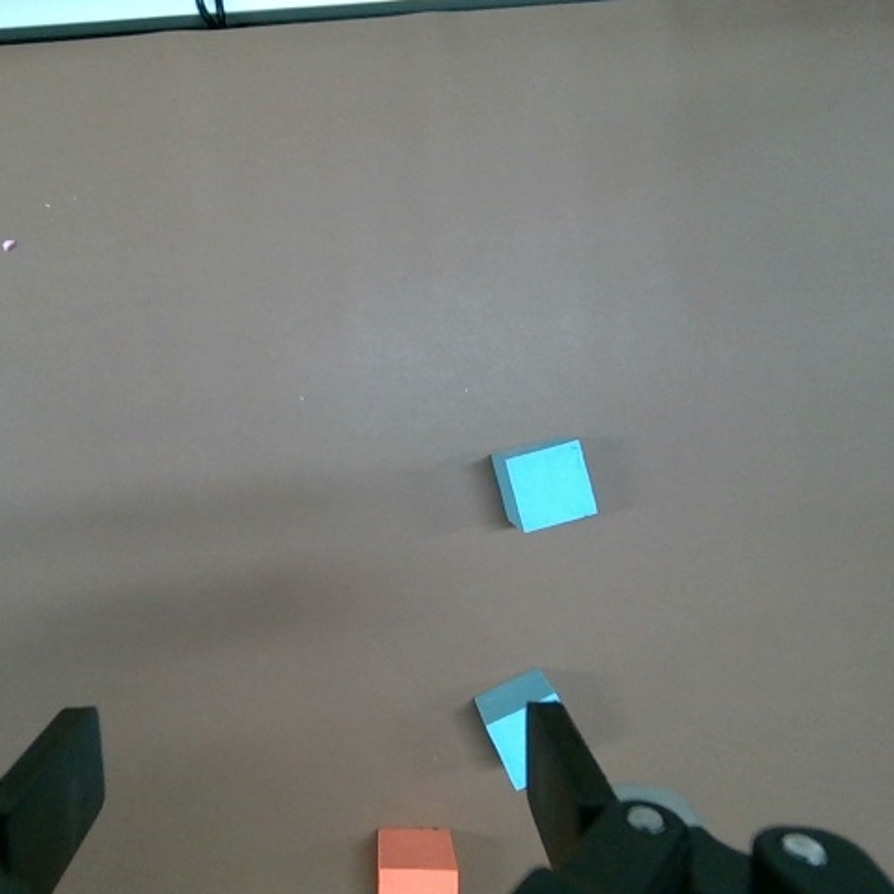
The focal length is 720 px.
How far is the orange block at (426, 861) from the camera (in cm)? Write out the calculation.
Real size: about 6.1 cm
Edges: (379, 861), (455, 861)
Apparent size = 455 - 379 = 76 px
Depth = focal length * real size / apparent size = 720 * 6.1 / 76 = 57.8 cm
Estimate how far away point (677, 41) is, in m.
0.59
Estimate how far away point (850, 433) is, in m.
0.61
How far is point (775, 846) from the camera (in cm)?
9.6
